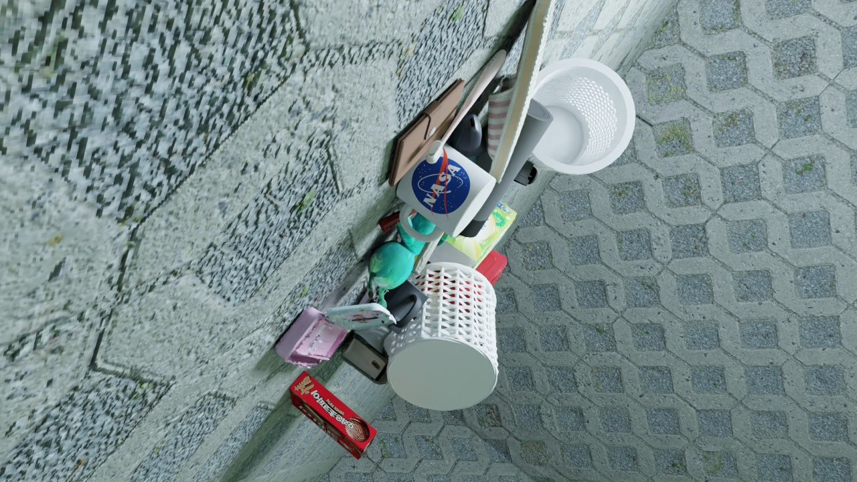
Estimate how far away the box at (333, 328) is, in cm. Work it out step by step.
Opposite edges: (280, 356), (377, 303)
True size: about 15.2 cm
Size in the image = sqrt((377 - 280)^2 + (356 - 303)^2) = 111 px
Focal length: about 610 px
Depth = focal length * true size / size in the image = 610 * 15.2 / 111 = 83.5 cm
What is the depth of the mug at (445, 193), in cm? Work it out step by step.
Opposite edges: (467, 157), (409, 234)
True size: about 12.2 cm
Size in the image = sqrt((467 - 409)^2 + (234 - 157)^2) = 96 px
Depth = focal length * true size / size in the image = 610 * 12.2 / 96 = 77.5 cm
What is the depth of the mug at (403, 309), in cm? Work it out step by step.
Opposite edges: (386, 325), (421, 291)
True size: about 7.8 cm
Size in the image = sqrt((421 - 386)^2 + (325 - 291)^2) = 49 px
Depth = focal length * true size / size in the image = 610 * 7.8 / 49 = 97.1 cm
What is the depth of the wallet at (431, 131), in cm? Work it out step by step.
Opposite edges: (463, 87), (389, 167)
True size: about 12.3 cm
Size in the image = sqrt((463 - 389)^2 + (167 - 87)^2) = 109 px
Depth = focal length * true size / size in the image = 610 * 12.3 / 109 = 68.8 cm
